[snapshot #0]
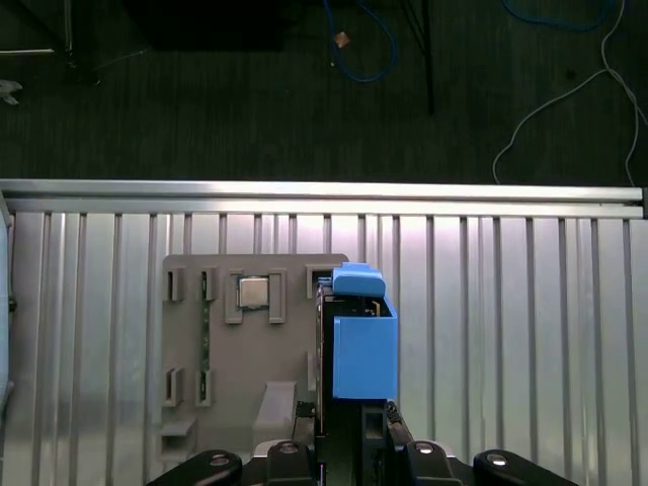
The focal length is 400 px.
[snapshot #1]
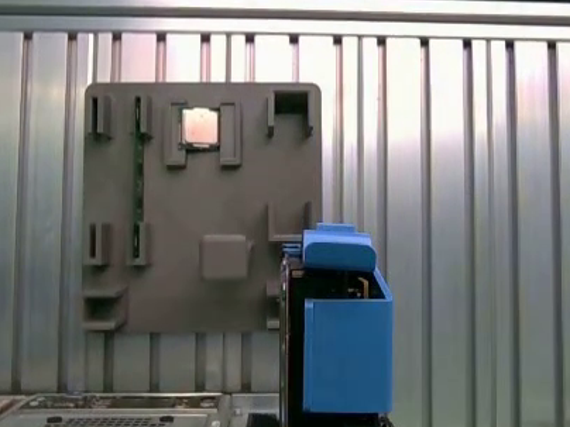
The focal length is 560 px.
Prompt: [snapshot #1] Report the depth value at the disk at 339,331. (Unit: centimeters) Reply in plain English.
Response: Its depth is about 12.3 centimetres.

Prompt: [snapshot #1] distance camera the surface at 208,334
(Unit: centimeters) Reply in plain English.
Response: About 48.4 centimetres.

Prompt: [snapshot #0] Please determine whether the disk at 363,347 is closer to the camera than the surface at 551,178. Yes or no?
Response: yes

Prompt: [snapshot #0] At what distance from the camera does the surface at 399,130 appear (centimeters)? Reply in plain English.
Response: That's 130.1 centimetres.

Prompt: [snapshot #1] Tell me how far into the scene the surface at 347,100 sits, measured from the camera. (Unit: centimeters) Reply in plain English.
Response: Around 49.9 centimetres.

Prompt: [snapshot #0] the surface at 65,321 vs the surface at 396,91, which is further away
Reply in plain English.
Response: I think the surface at 396,91.

